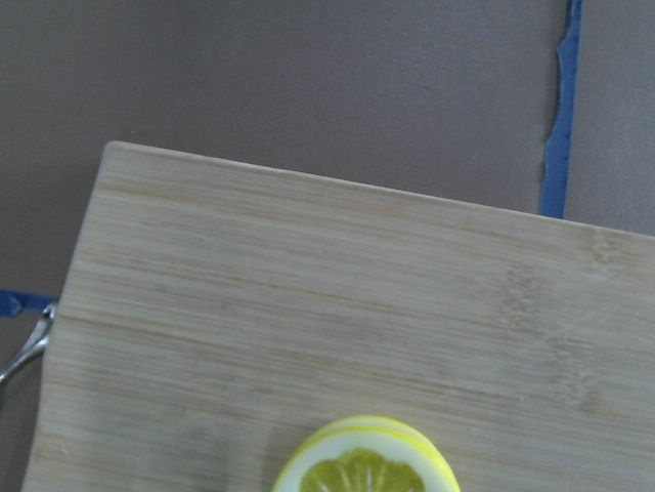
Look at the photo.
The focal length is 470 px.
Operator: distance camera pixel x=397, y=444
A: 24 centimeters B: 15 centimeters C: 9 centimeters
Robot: B
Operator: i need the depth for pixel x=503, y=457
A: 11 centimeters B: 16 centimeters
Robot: B
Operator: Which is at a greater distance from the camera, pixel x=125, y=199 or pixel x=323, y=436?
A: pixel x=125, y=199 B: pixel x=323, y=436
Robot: A
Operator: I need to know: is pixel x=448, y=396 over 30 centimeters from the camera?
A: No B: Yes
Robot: A
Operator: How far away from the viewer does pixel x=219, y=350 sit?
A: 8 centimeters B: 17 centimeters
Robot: B
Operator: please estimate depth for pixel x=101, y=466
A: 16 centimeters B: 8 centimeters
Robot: A
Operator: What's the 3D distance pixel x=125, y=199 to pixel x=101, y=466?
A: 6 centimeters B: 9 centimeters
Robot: B
